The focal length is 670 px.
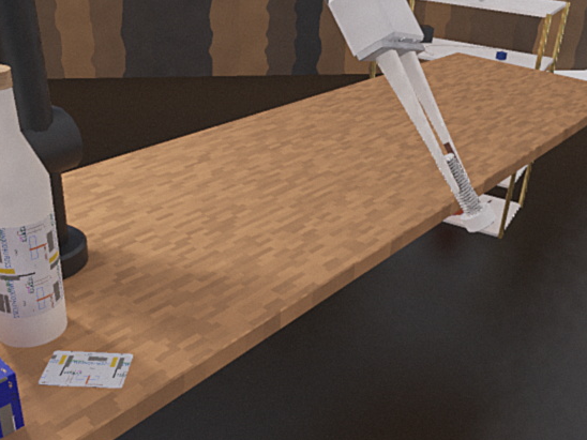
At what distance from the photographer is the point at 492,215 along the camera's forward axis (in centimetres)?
52.2

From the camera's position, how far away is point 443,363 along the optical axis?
5.787 ft

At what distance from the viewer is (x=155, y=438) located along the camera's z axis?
1.486 m

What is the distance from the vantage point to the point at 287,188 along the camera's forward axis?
3.756ft

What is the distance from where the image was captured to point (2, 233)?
0.674 m

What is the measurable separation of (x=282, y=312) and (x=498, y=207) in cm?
197.0

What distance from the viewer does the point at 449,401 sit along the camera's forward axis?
163.5 centimetres

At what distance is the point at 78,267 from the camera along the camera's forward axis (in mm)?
872

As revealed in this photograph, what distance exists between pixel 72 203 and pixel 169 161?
0.226 meters

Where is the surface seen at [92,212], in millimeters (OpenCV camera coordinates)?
(-309, -12, 1031)

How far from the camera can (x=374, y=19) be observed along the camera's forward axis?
1.584 ft

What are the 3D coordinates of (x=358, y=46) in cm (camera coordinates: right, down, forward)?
(4.8, -12.9, 49.2)

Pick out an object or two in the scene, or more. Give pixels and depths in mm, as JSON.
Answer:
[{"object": "card", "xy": [87, 369], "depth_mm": 712}, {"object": "bolt", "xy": [469, 201], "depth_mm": 521}, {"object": "bottle", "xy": [15, 223], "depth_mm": 672}]

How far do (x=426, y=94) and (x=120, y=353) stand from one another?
0.436 metres

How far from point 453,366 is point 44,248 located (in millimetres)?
1303
